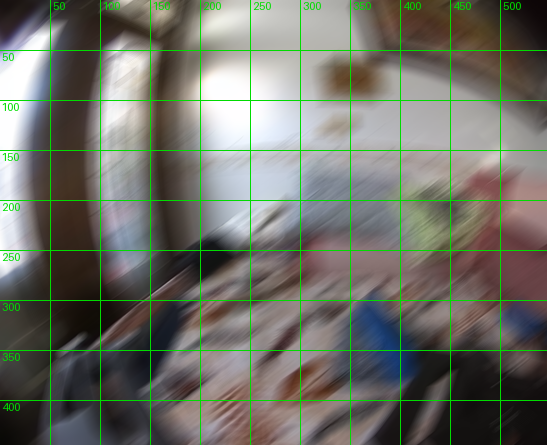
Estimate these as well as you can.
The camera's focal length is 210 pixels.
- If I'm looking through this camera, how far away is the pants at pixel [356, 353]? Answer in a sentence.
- The camera's distance to the pants at pixel [356, 353] comes out to 433 mm.
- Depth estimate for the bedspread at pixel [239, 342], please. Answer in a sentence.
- The camera sees the bedspread at pixel [239, 342] at a depth of 519 mm.
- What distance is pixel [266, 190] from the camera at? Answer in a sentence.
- Pixel [266, 190] has a depth from the camera of 1207 mm.
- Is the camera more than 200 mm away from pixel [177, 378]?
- yes
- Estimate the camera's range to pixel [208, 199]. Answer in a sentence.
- The camera sees pixel [208, 199] at a depth of 1336 mm.
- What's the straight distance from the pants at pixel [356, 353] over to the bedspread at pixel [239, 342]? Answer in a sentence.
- The vector from the pants at pixel [356, 353] to the bedspread at pixel [239, 342] has a length of 309 mm.
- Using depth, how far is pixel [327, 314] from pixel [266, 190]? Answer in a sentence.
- The real-world distance between pixel [327, 314] and pixel [266, 190] is approximately 801 mm.
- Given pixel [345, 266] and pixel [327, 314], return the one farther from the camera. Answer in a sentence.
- Of the pair pixel [345, 266] and pixel [327, 314], the one farther out is pixel [345, 266].
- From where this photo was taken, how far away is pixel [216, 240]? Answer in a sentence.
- From the lens, pixel [216, 240] is about 986 mm away.
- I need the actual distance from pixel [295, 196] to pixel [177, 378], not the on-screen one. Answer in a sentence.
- A string stretched from pixel [295, 196] to pixel [177, 378] would measure 855 mm.
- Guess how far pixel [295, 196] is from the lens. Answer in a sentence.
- The camera sees pixel [295, 196] at a depth of 966 mm.
